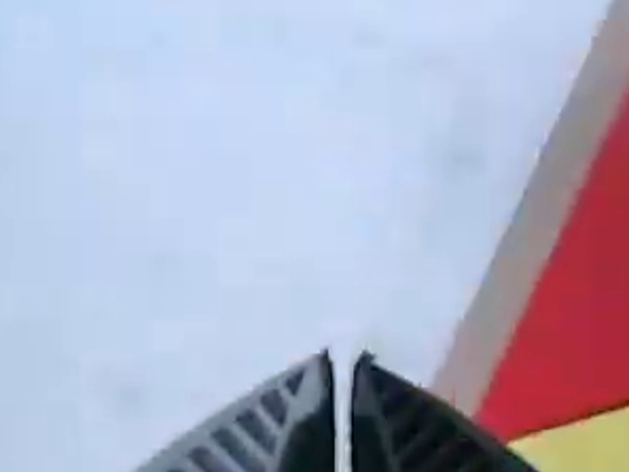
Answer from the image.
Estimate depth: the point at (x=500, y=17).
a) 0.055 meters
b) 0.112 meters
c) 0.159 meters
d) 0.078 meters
c)

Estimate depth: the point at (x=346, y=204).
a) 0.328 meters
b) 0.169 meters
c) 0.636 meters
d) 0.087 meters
b)

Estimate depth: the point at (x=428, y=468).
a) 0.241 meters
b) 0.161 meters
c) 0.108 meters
c)

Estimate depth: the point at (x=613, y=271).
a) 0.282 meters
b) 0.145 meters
b)

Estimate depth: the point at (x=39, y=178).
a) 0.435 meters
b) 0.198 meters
b)

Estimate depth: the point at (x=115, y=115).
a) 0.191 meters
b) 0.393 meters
a)

